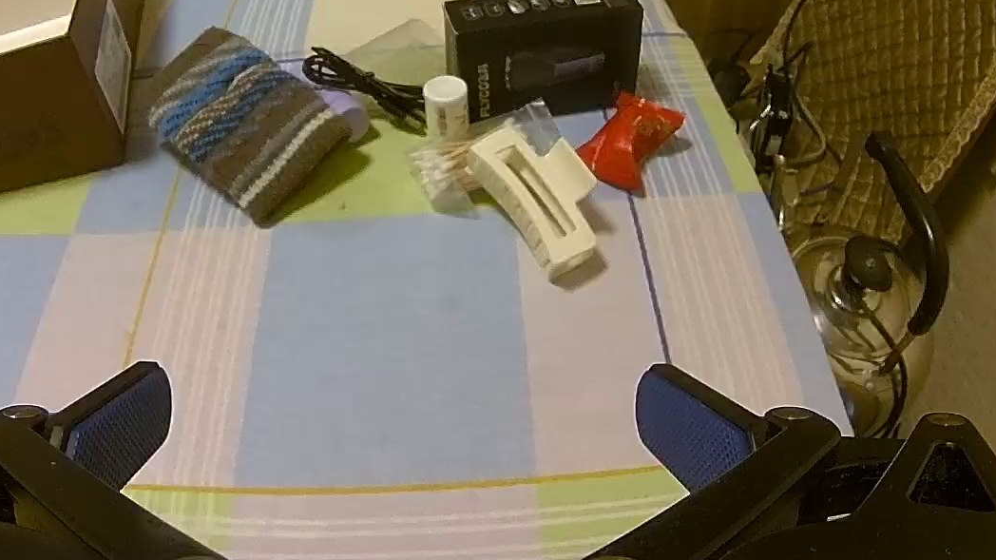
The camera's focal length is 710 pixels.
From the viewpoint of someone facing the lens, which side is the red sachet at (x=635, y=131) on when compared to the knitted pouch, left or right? left
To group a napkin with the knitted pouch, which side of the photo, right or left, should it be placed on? left
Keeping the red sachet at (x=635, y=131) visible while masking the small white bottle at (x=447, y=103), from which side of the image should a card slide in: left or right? left
